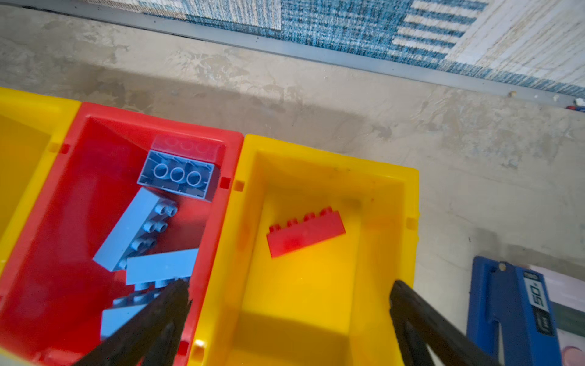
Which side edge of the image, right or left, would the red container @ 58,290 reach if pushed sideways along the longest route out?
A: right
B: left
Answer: A
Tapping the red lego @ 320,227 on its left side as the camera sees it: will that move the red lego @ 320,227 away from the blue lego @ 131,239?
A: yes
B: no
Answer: A
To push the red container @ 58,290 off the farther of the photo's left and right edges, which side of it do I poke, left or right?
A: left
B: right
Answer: A
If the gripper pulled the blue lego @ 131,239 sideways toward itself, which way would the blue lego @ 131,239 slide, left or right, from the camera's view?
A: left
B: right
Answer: B
